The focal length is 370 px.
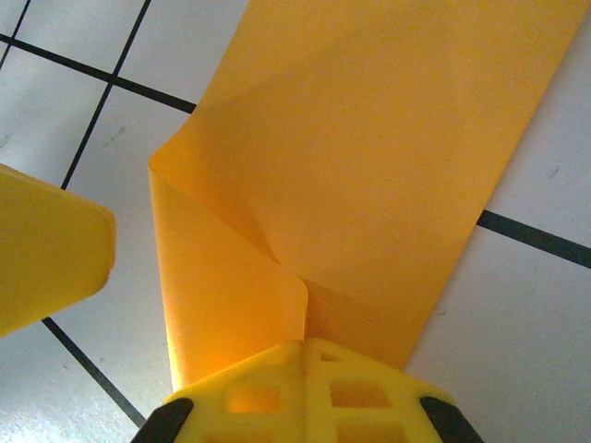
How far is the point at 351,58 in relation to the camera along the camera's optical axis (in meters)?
0.11

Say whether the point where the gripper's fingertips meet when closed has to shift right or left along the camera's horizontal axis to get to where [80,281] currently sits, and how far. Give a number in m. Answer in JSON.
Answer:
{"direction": "left", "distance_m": 0.040}

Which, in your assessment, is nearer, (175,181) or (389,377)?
(389,377)

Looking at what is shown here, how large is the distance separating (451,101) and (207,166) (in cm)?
7.7

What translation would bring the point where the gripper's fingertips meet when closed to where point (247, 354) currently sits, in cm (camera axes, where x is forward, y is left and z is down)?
(1.0, 1.5, 0.2)

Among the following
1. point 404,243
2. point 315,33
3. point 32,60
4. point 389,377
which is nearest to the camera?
point 389,377

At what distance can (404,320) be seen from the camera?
0.09 meters

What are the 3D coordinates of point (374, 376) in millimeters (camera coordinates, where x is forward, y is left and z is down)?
(70, -15, 29)

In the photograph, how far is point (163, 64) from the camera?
0.468ft

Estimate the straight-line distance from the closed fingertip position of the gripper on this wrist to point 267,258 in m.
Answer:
0.03

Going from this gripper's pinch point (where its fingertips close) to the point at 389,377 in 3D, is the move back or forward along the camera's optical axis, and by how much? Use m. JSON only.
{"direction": "back", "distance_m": 0.023}

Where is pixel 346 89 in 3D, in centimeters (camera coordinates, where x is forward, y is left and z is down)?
(10.5, -1.5, -4.0)

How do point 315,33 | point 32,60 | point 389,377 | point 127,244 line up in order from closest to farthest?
point 389,377, point 315,33, point 127,244, point 32,60

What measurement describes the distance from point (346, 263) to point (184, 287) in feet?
0.18

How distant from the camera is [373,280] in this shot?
0.304ft

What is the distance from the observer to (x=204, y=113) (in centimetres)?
12.8

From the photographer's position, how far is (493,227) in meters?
0.08

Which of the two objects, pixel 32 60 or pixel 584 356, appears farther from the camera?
pixel 32 60

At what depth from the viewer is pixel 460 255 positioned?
85 millimetres

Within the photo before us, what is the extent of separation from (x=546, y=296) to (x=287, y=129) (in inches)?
3.13

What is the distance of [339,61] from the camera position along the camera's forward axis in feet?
0.35

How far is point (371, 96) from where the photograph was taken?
0.10m

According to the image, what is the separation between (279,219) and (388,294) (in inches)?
1.49

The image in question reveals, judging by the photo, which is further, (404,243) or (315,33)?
(315,33)

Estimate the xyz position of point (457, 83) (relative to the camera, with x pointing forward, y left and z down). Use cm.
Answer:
(9.2, -4.1, -3.6)

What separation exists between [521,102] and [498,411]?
0.07 m

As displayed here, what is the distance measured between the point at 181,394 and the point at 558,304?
0.08 meters
